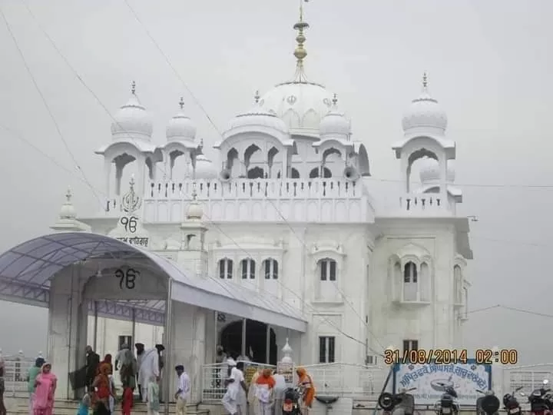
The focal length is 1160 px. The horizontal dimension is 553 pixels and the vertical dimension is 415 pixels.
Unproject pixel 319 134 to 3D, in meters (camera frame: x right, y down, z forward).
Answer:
(1.31, -2.22, 35.41)

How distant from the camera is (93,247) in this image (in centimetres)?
1981

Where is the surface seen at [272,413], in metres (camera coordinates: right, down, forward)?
(-0.07, 3.49, 19.66)

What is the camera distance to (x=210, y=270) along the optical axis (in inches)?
1224

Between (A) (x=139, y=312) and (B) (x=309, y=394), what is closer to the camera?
(B) (x=309, y=394)

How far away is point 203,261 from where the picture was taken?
24641 millimetres

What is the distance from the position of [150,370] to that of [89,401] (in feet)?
6.19

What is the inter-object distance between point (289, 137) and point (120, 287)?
13973 millimetres

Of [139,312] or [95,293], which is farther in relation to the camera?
[139,312]

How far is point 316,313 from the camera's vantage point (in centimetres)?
3086

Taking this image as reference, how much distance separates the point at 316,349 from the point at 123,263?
11374 millimetres

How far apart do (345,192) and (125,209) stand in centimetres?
713

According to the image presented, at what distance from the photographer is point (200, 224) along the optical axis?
2595cm

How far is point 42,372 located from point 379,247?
16.9 m

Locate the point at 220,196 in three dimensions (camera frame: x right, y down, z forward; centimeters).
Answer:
(-153, -31, 3181)

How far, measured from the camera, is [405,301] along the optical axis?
31.8m

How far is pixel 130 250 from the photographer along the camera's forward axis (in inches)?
749

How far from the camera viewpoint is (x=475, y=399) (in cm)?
2136

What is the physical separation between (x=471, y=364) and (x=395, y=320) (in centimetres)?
1060

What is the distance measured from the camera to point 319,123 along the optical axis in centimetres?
3531

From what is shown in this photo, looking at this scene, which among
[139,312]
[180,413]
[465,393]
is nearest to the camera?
[180,413]

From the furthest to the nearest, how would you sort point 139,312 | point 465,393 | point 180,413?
point 139,312, point 465,393, point 180,413
